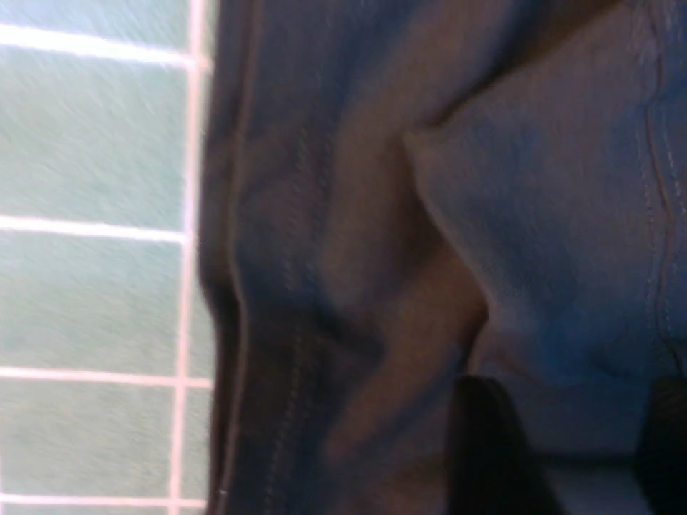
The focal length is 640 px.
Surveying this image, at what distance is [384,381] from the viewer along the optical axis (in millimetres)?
172

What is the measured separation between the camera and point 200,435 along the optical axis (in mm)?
180

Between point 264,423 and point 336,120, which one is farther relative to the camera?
point 264,423

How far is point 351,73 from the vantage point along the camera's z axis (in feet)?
0.476

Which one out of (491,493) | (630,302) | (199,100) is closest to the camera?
(491,493)

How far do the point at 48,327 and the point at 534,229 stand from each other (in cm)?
12.3

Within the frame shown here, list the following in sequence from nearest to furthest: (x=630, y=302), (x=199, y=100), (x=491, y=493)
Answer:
(x=491, y=493) < (x=199, y=100) < (x=630, y=302)

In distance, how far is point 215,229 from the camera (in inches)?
6.16

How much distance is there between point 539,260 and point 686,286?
0.042 meters

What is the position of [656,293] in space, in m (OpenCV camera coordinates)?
(0.081, 0.009, 0.170)

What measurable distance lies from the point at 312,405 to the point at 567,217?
80 mm

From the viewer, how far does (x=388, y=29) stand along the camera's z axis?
143mm

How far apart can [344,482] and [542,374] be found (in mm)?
62

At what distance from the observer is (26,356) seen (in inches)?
6.42

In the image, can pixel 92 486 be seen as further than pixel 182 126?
Yes

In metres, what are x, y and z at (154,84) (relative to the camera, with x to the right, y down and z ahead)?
(-0.042, -0.038, 0.143)

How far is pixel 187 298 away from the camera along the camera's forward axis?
16.4cm

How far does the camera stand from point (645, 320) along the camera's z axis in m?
0.172

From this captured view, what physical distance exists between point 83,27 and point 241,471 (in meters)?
0.117

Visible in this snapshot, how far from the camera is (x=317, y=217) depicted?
6.10 inches

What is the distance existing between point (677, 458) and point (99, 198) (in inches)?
5.07

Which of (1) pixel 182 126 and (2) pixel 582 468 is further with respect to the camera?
(2) pixel 582 468

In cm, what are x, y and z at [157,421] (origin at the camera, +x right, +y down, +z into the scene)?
(-5.1, 4.5, 17.6)
